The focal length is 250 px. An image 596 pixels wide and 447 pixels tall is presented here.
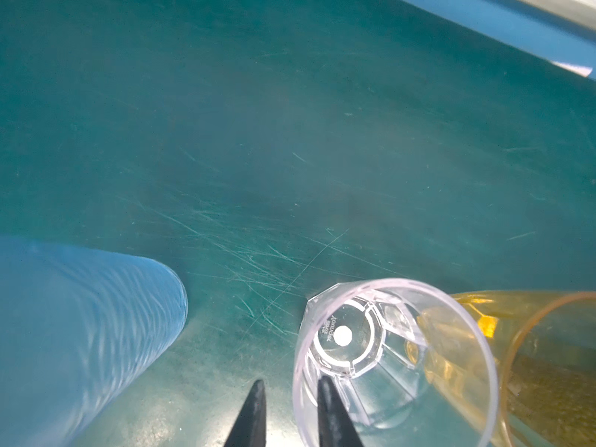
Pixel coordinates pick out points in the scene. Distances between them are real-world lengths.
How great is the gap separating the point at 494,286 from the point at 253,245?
0.191 metres

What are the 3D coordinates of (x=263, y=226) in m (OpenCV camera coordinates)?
(-0.027, 0.004, 0.189)

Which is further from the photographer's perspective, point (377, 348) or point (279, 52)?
point (279, 52)

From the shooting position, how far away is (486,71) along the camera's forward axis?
221mm

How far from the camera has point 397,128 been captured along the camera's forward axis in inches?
8.21

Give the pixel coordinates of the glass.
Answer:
(363, 348)

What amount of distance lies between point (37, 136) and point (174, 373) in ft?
0.631

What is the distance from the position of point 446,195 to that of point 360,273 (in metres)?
0.091

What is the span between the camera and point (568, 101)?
22.4 cm

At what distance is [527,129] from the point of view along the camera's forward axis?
0.714 feet

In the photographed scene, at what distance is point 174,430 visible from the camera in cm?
16.5

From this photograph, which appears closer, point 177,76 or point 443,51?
point 177,76

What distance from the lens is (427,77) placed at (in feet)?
0.709

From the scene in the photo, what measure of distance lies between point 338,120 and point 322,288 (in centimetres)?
12.3

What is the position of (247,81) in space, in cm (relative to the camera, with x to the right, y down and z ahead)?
(-4.0, -10.2, 20.3)

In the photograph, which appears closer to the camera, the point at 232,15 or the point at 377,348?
the point at 377,348

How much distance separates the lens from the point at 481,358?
0.101 metres

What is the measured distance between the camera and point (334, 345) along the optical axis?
18.2 centimetres
